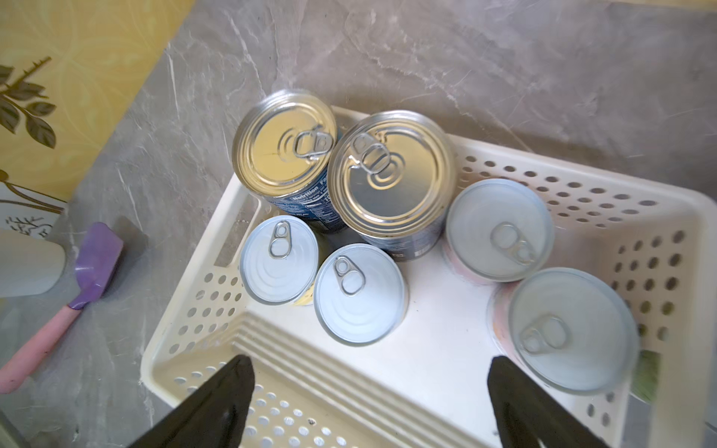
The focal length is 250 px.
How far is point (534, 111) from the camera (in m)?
0.275
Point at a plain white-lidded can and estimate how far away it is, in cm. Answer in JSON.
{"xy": [359, 288], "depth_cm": 20.2}
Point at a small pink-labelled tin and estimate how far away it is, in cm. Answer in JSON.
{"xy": [499, 238], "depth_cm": 19.0}
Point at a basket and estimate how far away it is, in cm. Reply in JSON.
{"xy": [387, 392], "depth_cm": 23.4}
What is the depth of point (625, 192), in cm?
16.8
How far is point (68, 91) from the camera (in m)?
0.388
